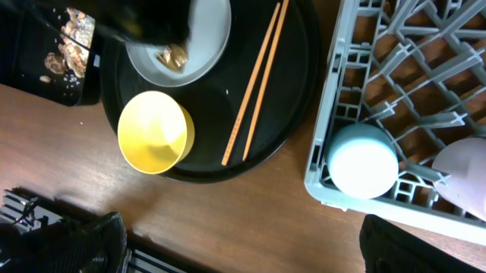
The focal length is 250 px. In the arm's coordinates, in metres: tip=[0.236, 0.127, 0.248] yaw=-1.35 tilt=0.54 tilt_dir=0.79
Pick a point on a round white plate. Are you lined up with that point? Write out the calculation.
Round white plate: at (209, 15)
Where the gripper would land: (299, 164)
Gap right in the picture ≈ -0.133 m
Gap up in the picture ≈ 0.225 m
Picture right, in the arm's axes = (cos(yaw), sin(yaw)) = (cos(-1.35), sin(-1.35)) = (0.219, -0.976)
Picture up, in the arm's axes = (-sin(yaw), cos(yaw)) = (0.976, 0.219)
Move = gap right × picture right + gap up × picture up = -0.133 × (0.219, -0.976) + 0.225 × (0.976, 0.219) = (0.190, 0.179) m
Goal = tip + move = (0.236, 0.127) + (0.190, 0.179) = (0.426, 0.306) m
Length of the move = √(0.190² + 0.179²) = 0.261 m
Lined up (within 0.02 m)? 0.261 ≥ 0.02, so no
